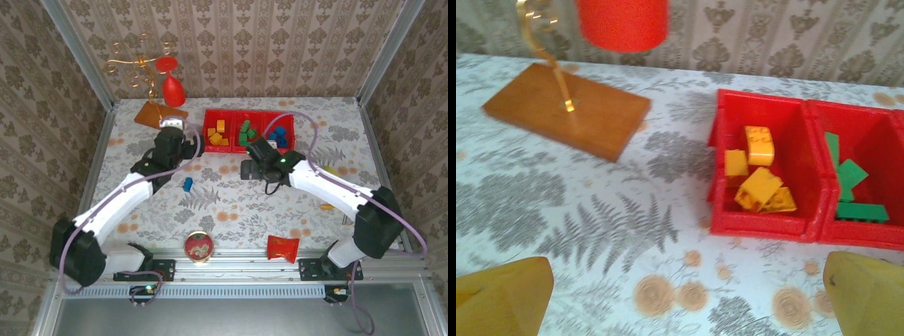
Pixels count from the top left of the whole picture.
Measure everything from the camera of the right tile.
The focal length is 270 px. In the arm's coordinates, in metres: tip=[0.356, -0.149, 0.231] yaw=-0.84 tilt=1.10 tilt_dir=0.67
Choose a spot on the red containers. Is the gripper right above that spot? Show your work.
Red containers: at (764, 225)
Spot straight below the gripper: (661, 334)
Offset right in the image ≈ 0.107 m
Offset up in the image ≈ 0.100 m
Image right, in the arm's axes = (cos(yaw), sin(yaw)) = (cos(-0.84), sin(-0.84)) = (0.667, -0.745)
Image up, in the arm's axes = (-sin(yaw), cos(yaw)) = (0.745, 0.667)
Move = offset right × image right + offset up × image up = 0.107 × (0.667, -0.745) + 0.100 × (0.745, 0.667) = (0.146, -0.013) m
New position = tip + move = (0.356, -0.149) + (0.146, -0.013) = (0.502, -0.162) m
Length of the move = √(0.146² + (-0.013)²) = 0.147 m
Lined up (within 0.02 m)? 0.147 ≥ 0.02, so no
